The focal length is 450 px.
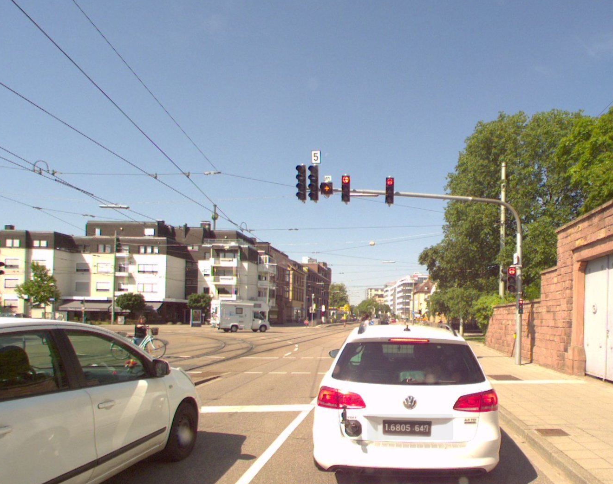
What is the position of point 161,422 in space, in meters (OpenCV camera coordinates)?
(-1.36, 1.73, 4.45)

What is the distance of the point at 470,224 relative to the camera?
2264 centimetres

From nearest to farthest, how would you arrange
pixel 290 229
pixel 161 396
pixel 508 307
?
pixel 161 396, pixel 508 307, pixel 290 229

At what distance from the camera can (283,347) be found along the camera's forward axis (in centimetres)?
2300

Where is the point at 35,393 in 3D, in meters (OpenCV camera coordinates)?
(-1.80, 1.04, 3.35)

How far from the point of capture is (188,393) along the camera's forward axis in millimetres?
5038

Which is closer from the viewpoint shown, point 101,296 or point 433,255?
point 433,255

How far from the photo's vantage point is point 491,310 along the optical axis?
19769 millimetres

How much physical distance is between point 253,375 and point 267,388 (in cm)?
225

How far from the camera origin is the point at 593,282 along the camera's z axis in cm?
987

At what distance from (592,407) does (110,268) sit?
7258 cm

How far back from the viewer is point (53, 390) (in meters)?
3.42

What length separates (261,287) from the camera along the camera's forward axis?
7869 centimetres

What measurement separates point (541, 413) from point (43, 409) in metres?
5.92

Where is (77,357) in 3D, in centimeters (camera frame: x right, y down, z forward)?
(-173, 90, 379)

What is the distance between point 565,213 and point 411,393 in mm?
22418

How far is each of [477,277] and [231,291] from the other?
54700 millimetres

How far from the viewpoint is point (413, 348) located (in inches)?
147

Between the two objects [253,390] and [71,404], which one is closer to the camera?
[71,404]

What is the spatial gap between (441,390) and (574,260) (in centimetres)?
930

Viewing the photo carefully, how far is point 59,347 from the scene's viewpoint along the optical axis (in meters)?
3.66

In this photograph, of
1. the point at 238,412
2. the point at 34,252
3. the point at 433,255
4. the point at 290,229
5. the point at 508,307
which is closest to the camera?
the point at 238,412

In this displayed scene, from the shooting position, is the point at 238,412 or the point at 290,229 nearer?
the point at 238,412
